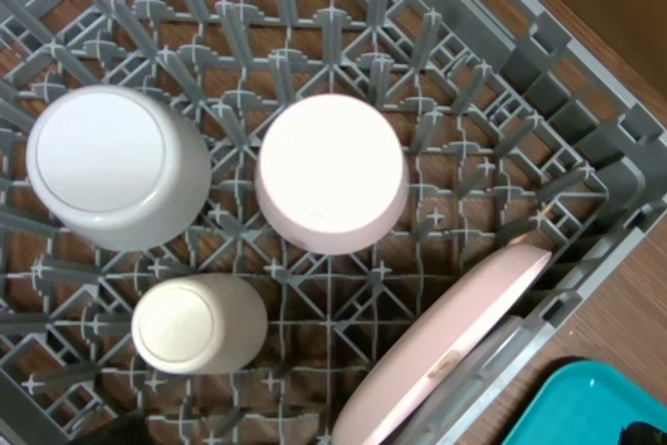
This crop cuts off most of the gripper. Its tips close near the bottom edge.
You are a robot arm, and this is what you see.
- jaw alignment to the white cup located at <118, 154>: left 175 mm, up 2 mm
- the white cup located at <118, 154> ahead of fingertips along the tool axis: 244 mm
